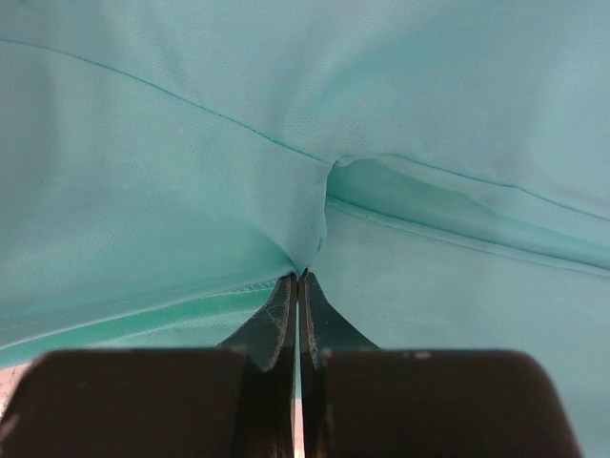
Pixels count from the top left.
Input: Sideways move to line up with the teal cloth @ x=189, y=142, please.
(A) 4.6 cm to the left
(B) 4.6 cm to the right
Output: A
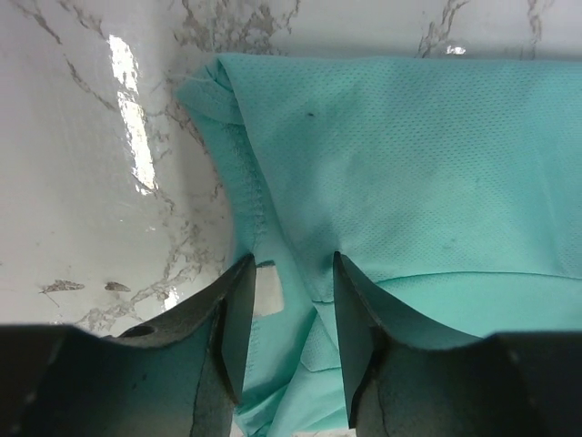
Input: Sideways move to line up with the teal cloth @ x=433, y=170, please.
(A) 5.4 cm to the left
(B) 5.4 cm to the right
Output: B
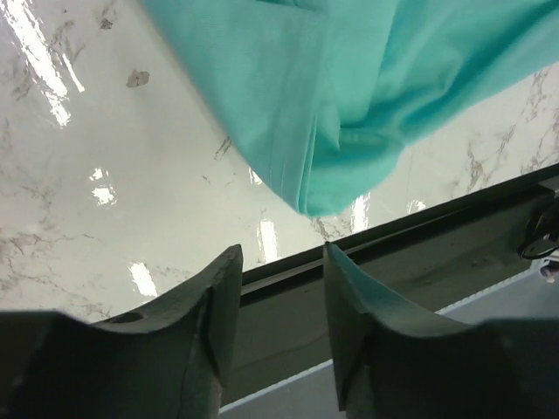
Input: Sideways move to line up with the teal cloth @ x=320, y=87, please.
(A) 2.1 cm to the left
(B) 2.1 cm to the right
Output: B
